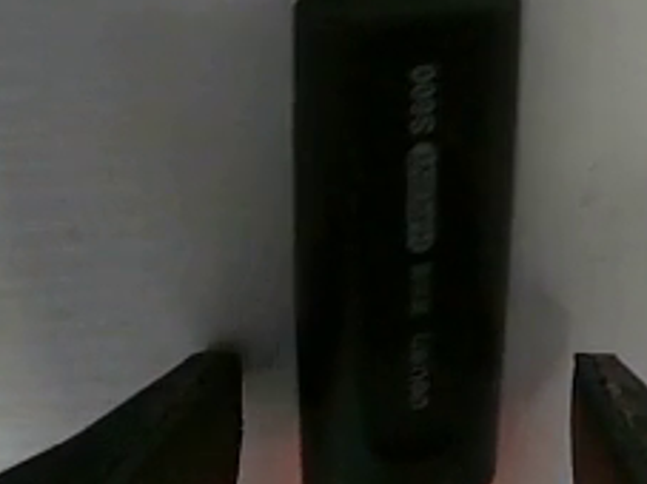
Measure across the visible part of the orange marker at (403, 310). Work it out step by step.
True size ≈ 2.5 cm
Opposite edges: (297, 310), (503, 310)
Size in the image = 503 - 297 = 206 px
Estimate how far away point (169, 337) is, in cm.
14.3
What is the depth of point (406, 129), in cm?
11.7
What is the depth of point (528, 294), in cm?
15.2
